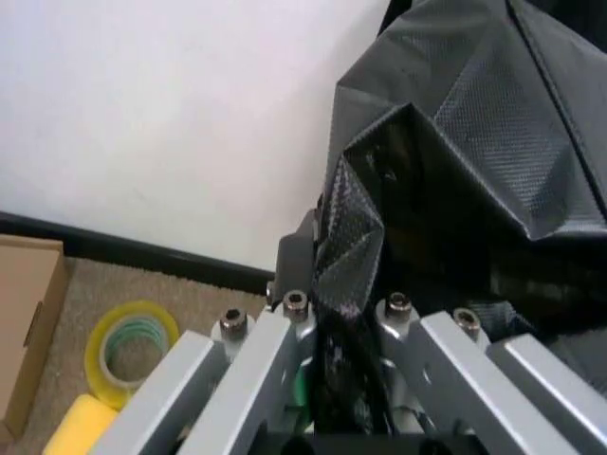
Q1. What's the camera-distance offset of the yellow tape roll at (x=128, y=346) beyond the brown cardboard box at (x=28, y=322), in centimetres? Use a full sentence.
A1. Along the optical axis, the yellow tape roll at (x=128, y=346) is offset behind the brown cardboard box at (x=28, y=322) by 7.4 centimetres.

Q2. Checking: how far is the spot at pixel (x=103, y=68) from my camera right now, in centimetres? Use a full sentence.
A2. Measured from the camera, the spot at pixel (x=103, y=68) is 36.2 centimetres away.

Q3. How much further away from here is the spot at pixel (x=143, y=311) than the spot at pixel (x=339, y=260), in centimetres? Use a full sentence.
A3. How much farther the spot at pixel (x=143, y=311) is than the spot at pixel (x=339, y=260) from the camera: 37.0 centimetres.

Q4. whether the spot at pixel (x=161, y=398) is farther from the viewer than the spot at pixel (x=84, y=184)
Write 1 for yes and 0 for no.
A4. 0

